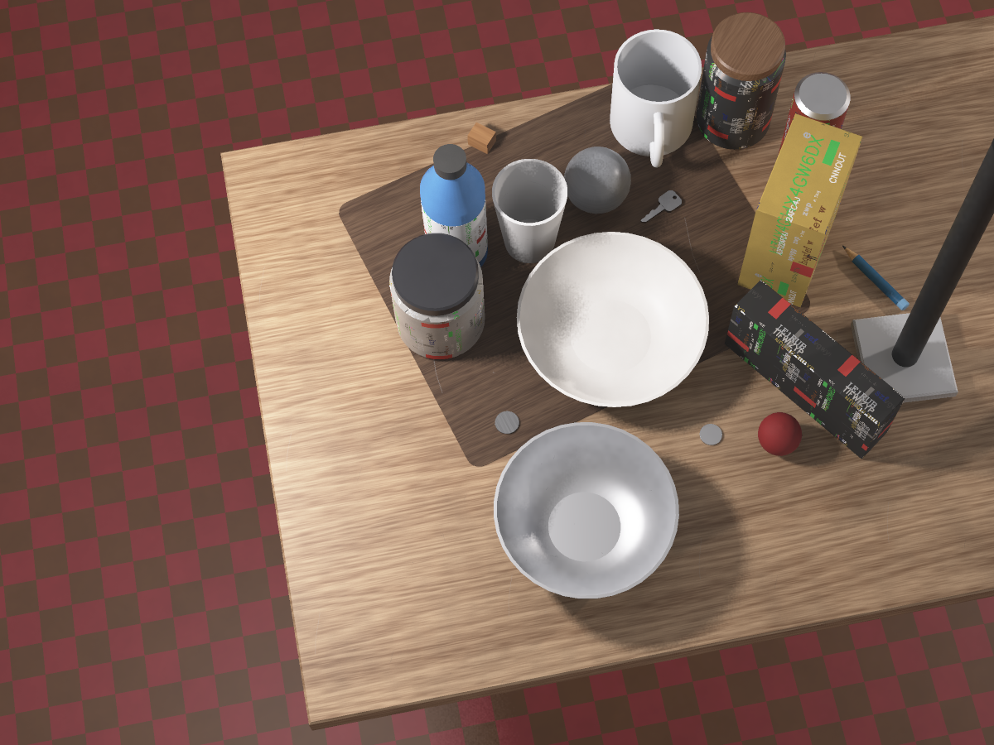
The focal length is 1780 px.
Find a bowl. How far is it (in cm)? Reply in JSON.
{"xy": [586, 510], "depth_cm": 167.2}
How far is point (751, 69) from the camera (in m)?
1.688
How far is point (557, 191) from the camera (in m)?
1.717
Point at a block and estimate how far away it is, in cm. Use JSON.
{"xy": [481, 137], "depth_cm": 181.0}
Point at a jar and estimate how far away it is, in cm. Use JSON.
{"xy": [740, 80], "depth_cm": 170.2}
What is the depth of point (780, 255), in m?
1.672
